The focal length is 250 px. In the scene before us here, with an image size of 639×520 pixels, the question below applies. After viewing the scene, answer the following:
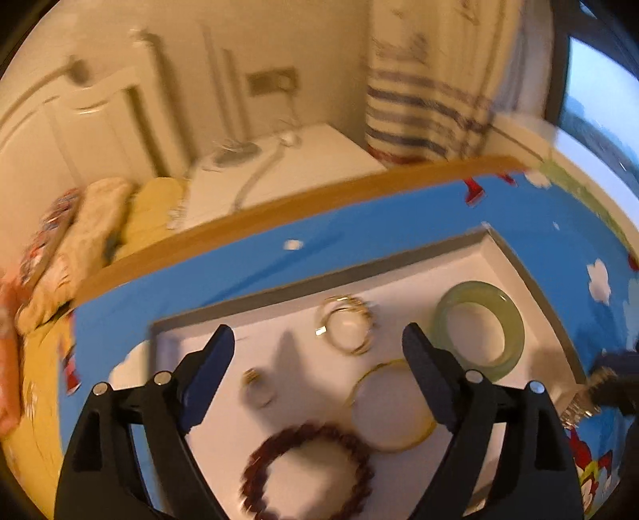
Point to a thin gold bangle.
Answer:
(393, 404)

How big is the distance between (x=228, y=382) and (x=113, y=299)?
0.167m

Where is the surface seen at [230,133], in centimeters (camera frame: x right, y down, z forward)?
(-30.3, -44.3, 72.4)

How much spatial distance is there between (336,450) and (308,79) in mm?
937

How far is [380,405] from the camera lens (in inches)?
5.03

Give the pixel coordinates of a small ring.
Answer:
(258,386)

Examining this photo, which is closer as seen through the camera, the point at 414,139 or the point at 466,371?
the point at 466,371

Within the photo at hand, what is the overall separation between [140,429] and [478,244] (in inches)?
12.49

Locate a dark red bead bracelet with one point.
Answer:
[308, 468]

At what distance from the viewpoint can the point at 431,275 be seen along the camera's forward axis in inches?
7.27

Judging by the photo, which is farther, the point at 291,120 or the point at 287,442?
the point at 291,120

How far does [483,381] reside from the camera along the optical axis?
63 millimetres

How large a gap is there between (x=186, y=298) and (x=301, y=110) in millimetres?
818

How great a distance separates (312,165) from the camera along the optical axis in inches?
24.04

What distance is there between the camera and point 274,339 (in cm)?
16.3

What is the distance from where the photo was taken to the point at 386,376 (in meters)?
0.139

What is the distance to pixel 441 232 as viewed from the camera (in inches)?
8.52

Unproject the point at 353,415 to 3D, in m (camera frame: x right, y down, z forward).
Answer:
(0.021, 0.090, 0.126)

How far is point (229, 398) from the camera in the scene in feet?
0.449

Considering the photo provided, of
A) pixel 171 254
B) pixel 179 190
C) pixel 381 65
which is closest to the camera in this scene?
pixel 171 254

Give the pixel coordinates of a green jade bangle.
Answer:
[477, 330]
